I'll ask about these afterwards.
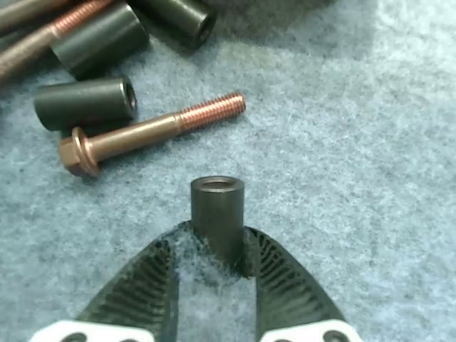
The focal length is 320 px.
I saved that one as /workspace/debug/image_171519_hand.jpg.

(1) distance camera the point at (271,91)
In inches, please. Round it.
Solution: Maybe 6 in.
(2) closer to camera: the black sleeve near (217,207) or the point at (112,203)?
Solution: I'd say the black sleeve near (217,207).
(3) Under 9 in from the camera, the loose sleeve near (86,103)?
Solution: yes
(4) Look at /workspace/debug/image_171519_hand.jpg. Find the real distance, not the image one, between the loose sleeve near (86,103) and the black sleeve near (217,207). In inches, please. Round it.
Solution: My estimate is 3 in.
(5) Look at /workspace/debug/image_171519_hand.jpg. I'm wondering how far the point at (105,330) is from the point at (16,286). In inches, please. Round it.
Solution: Around 3 in.
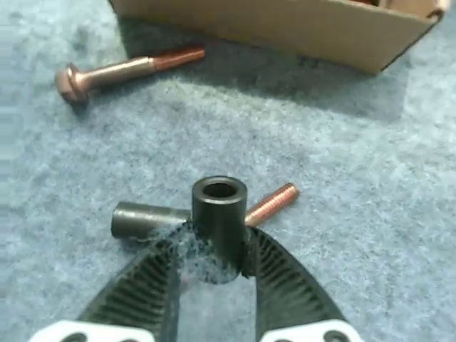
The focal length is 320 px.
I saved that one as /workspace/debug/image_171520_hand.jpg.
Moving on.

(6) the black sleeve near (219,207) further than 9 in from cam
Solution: no
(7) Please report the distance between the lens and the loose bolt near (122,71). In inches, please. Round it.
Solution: It's 6 in away.
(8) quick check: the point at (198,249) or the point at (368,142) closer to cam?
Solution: The point at (198,249) is nearer.
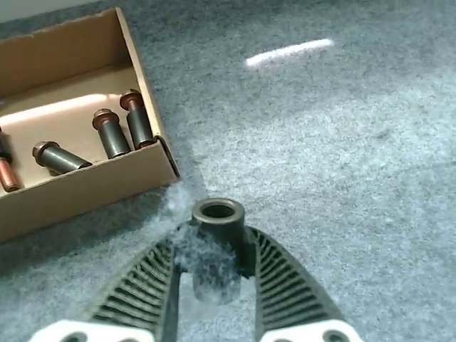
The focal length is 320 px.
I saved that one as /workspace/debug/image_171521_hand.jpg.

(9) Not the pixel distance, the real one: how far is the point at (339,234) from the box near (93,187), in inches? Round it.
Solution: Looks like 6 in.
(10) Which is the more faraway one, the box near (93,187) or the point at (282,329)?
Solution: My answer is the box near (93,187).
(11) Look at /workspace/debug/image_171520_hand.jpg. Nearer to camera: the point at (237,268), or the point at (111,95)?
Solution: The closer one is the point at (237,268).
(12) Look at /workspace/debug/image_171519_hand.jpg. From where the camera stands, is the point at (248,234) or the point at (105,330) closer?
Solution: It looks like the point at (105,330) is nearer.
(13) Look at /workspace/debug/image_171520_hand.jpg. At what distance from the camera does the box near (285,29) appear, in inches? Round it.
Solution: That's 6 in.
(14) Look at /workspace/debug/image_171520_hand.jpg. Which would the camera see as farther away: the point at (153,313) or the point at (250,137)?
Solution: The point at (250,137) lies farther out.
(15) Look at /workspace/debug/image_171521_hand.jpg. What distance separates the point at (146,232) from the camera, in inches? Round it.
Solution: I'd estimate 9 in.
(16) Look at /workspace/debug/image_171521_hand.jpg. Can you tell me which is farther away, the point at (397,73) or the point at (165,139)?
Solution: The more distant is the point at (397,73).
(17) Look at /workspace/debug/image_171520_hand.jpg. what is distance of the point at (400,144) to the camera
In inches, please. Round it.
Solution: Roughly 7 in from the viewpoint.
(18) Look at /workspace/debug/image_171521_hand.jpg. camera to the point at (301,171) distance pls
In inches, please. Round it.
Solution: The camera is 9 in from the point at (301,171).
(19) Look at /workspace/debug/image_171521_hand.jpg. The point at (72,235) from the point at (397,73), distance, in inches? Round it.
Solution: It comes to 11 in.
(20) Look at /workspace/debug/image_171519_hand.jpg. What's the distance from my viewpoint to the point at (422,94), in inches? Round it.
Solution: 6 in from the camera.
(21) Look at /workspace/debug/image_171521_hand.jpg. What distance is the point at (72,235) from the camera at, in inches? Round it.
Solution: Close to 9 in.
